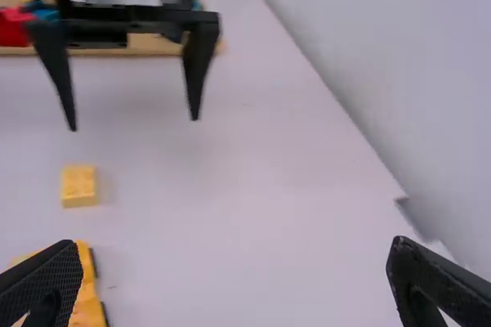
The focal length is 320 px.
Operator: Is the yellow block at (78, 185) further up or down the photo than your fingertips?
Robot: up
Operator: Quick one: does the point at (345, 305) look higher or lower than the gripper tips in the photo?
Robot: lower
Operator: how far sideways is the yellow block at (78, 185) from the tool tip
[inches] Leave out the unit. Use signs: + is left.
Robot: 6.0
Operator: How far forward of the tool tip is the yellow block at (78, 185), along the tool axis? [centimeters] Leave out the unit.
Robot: 19.1
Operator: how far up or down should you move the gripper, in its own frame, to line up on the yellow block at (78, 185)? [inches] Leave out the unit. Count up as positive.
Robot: -4.2
